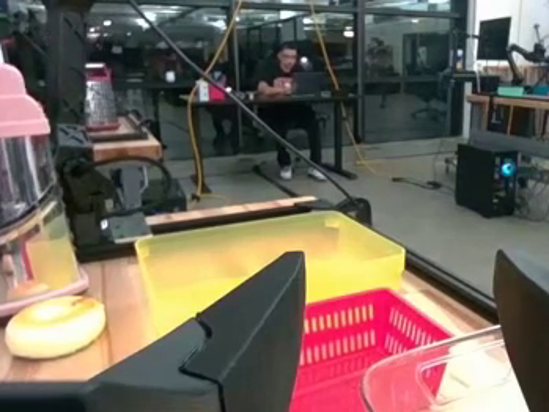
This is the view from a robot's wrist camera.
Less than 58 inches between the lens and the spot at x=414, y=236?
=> no
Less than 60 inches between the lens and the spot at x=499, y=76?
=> no
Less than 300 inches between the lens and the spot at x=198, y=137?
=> yes
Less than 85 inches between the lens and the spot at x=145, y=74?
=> no
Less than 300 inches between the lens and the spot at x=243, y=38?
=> yes
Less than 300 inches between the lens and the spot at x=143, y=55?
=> yes
